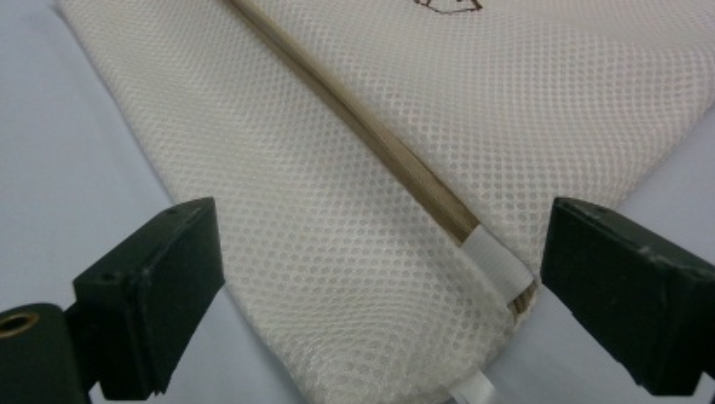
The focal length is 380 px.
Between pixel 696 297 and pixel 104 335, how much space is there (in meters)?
0.10

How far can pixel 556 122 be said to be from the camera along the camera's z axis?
0.507 feet

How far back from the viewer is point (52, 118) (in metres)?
0.18

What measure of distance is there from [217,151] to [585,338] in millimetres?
152

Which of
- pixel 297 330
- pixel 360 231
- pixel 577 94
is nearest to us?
pixel 297 330

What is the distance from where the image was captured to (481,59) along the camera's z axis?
178 mm

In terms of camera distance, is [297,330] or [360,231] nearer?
[297,330]

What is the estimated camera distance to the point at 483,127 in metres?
0.15

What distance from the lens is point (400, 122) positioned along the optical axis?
145mm

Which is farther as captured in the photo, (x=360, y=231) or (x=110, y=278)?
(x=360, y=231)

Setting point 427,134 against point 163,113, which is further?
point 163,113

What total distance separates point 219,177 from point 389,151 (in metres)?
0.07

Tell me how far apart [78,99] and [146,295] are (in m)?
0.17

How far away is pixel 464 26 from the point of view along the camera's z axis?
19.5 cm

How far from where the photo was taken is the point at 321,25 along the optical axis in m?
0.18

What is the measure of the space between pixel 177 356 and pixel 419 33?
17.8 cm

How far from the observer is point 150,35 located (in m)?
0.20

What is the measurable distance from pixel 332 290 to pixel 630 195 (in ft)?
0.41

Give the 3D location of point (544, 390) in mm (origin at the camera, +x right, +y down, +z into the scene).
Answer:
(56, 56, 111)

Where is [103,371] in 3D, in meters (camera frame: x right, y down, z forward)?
(-0.042, 0.028, 0.062)

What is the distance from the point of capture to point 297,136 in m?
0.16

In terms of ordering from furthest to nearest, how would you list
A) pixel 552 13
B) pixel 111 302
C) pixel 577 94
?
1. pixel 552 13
2. pixel 577 94
3. pixel 111 302

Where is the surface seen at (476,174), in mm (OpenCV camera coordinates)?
(42, -10, 133)
